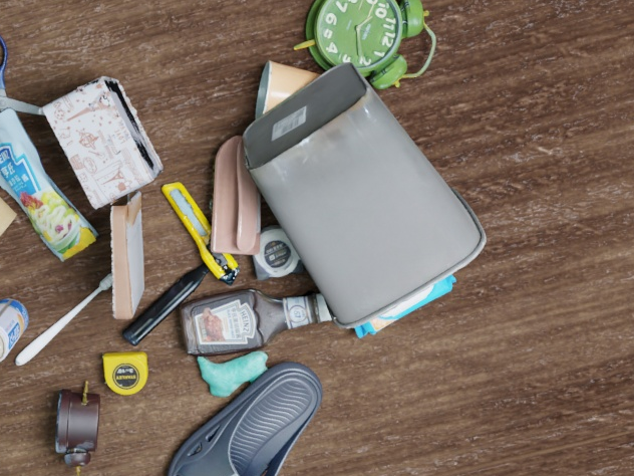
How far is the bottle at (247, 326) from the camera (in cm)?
117.2
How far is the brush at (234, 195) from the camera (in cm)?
112.5
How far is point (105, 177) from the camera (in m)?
1.035
